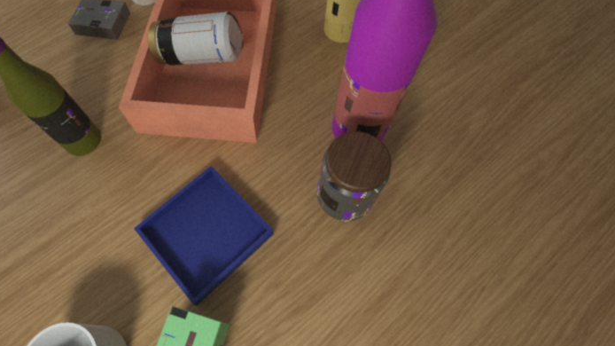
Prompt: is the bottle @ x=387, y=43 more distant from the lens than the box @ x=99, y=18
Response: No

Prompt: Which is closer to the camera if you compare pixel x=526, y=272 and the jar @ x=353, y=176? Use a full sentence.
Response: Pixel x=526, y=272 and the jar @ x=353, y=176 differ in depth, and the closer of them is the jar @ x=353, y=176.

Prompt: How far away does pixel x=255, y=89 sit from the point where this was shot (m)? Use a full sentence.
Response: The distance between the camera and pixel x=255, y=89 comes out to 0.552 m.

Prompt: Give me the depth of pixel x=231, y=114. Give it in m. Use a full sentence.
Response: The distance between the camera and pixel x=231, y=114 comes out to 0.532 m.

